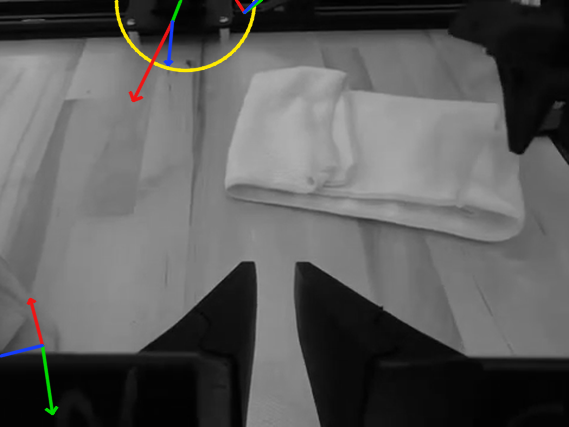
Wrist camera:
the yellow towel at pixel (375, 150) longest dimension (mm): 235
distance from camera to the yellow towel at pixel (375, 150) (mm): 329
